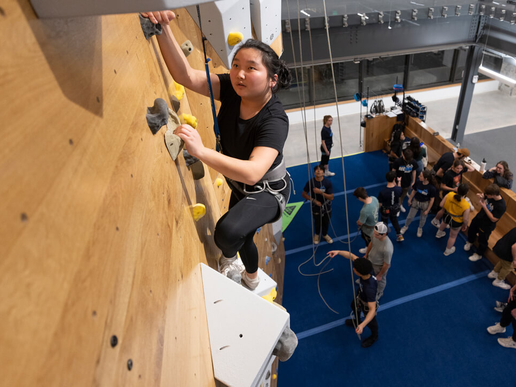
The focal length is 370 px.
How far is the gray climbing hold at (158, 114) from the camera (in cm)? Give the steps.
Edges: (155, 98), (155, 134)
Physical size ≈ 12.5 cm
Size in pixels = 134 − 98 = 36 px
Distance = focal length × physical size / size in pixels = 370 × 12.5 / 36 = 128.5 cm
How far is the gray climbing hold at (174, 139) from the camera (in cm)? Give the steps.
Edges: (168, 108), (175, 159)
Physical size ≈ 20.4 cm
Size in pixels = √((175 − 168)² + (159 − 108)²) = 51 px
Distance = focal length × physical size / size in pixels = 370 × 20.4 / 51 = 148.0 cm
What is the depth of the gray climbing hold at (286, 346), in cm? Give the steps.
Edges: (293, 331), (279, 359)
Physical size ≈ 15.5 cm
Size in pixels = √((293 − 279)² + (359 − 331)²) = 31 px
Distance = focal length × physical size / size in pixels = 370 × 15.5 / 31 = 185.0 cm
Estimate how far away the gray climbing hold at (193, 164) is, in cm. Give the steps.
Edges: (183, 149), (199, 179)
Physical size ≈ 16.8 cm
Size in pixels = √((199 − 183)² + (179 − 149)²) = 34 px
Distance = focal length × physical size / size in pixels = 370 × 16.8 / 34 = 182.8 cm
